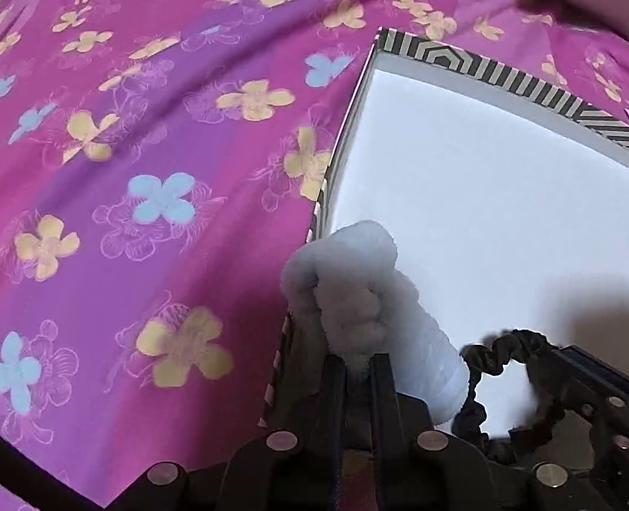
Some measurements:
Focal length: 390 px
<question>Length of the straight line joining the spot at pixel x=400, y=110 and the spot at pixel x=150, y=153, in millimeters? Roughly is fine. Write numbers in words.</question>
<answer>One hundred fifty-two millimetres.</answer>
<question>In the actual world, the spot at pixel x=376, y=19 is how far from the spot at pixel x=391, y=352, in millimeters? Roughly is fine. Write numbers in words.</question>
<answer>Two hundred seventy-one millimetres.</answer>
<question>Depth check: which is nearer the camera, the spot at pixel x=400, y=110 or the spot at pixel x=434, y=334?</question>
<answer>The spot at pixel x=434, y=334.</answer>
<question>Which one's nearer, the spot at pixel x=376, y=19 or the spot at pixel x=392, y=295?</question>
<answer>The spot at pixel x=392, y=295.</answer>
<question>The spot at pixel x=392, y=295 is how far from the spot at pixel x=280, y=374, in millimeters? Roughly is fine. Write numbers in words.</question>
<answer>Forty-six millimetres.</answer>
